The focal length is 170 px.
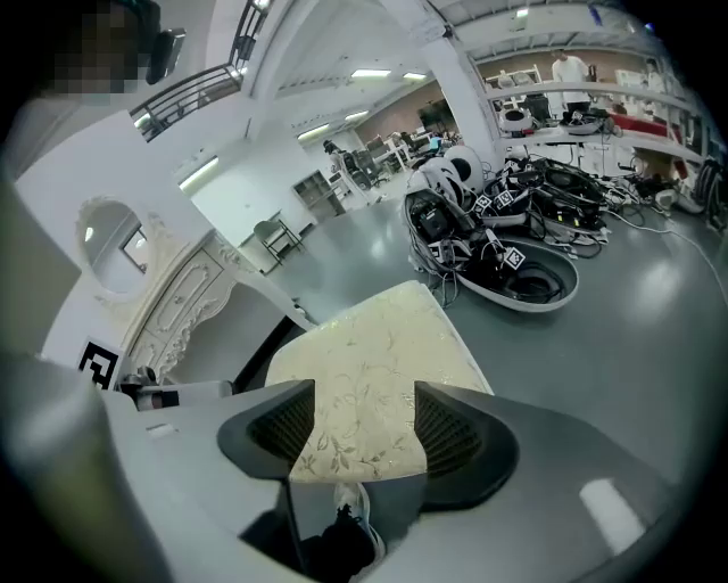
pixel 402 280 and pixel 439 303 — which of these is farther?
pixel 402 280

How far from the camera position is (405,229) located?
0.787 meters

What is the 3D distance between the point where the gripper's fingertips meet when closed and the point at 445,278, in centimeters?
70.5

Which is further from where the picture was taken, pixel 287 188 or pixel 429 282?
pixel 287 188

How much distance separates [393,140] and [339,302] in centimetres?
518.7

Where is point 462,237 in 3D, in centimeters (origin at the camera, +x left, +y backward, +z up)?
(-47.5, -75.2, 29.1)

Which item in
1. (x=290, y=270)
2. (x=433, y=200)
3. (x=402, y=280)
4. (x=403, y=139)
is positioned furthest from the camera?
(x=403, y=139)

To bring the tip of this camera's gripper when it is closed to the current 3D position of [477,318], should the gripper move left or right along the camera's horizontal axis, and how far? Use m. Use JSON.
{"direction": "right", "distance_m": 0.418}

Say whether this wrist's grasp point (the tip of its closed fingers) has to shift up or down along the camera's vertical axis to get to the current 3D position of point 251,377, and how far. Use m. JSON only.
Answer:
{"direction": "down", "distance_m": 0.538}

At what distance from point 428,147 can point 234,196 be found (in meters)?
5.575

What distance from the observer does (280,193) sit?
305.8cm

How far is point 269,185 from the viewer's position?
288.0 centimetres

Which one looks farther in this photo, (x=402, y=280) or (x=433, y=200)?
(x=402, y=280)

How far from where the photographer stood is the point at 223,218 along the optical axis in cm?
251.1

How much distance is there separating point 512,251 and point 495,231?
0.252m

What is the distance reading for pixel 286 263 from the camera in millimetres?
2906

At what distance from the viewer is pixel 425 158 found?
0.971 metres

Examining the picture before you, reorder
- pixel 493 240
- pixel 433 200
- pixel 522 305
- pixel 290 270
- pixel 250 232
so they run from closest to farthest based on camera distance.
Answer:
1. pixel 522 305
2. pixel 493 240
3. pixel 433 200
4. pixel 290 270
5. pixel 250 232

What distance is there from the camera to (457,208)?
73.0cm

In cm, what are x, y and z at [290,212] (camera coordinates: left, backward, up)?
(158.9, -328.6, 180.2)

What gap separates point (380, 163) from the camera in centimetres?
414.2

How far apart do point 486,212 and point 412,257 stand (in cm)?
47.3

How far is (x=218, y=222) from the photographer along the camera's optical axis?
2.472m

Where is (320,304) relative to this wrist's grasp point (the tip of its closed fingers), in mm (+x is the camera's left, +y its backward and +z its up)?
(328, -1149, -5)

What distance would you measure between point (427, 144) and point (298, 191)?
4.440 metres

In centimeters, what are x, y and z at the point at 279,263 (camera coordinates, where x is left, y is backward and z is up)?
(164.4, -306.1, 63.6)

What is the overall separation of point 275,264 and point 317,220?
1465mm
